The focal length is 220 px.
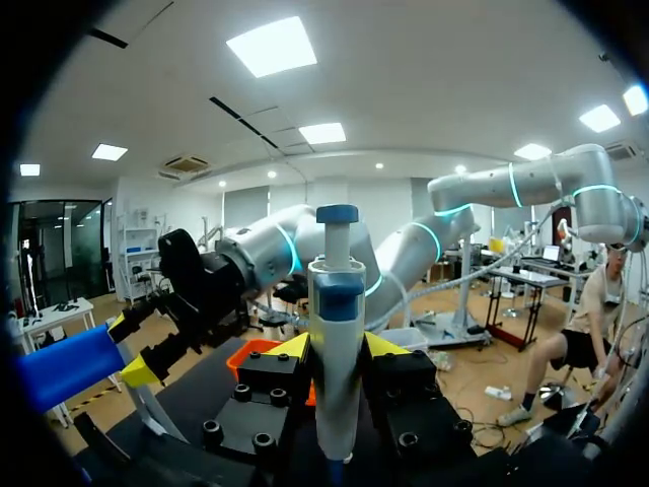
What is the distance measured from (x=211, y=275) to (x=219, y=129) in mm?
2997

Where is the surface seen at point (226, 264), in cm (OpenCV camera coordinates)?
(-12.5, 1.2, 22.7)

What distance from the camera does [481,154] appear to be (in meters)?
2.999

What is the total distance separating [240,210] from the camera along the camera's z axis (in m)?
5.823

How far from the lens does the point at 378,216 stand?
5.151 meters

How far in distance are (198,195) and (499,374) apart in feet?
22.525

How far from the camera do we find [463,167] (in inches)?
146.58

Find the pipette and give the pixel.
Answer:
[337,304]

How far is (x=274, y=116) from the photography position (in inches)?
86.32

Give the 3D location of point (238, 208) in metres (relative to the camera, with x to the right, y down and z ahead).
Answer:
(-2.825, -1.328, 5.823)

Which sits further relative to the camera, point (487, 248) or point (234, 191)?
point (234, 191)

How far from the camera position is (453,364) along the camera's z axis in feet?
4.930

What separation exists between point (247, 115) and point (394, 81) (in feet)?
5.592

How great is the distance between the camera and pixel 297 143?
316.0cm

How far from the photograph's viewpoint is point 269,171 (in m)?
4.329

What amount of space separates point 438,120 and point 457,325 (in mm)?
2547

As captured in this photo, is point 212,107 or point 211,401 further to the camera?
point 212,107

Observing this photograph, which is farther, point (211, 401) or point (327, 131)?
point (327, 131)
